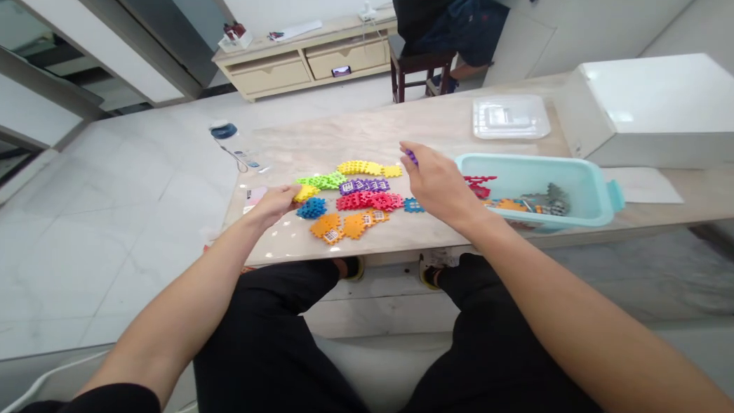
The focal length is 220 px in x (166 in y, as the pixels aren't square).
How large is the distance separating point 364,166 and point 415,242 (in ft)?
1.004

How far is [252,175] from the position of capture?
0.729 m

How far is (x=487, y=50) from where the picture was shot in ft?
3.185

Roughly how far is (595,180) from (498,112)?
429mm

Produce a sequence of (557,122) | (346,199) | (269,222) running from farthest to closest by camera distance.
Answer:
(557,122) > (346,199) > (269,222)

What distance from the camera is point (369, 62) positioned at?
5.074 ft

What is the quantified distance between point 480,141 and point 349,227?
51.3cm

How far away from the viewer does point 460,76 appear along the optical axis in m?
1.260

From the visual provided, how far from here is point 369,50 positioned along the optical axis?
146.6 cm

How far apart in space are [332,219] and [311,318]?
1.932 feet

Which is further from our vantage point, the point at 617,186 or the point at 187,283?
the point at 617,186

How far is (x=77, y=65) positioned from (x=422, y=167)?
10.808 ft

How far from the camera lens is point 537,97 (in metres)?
0.701

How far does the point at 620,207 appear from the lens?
388 mm

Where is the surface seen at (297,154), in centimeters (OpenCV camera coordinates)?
(-23.7, -23.2, 72.9)

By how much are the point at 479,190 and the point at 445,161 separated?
0.315 m

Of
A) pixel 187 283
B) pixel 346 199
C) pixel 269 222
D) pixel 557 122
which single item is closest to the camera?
pixel 187 283

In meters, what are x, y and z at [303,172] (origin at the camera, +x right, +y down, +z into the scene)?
(-0.203, -0.143, 0.680)

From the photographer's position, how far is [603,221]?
380 millimetres

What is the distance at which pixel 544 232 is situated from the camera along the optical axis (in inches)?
18.92

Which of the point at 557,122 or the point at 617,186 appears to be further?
the point at 557,122

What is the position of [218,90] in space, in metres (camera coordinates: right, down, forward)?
(-1.555, -1.596, 2.140)
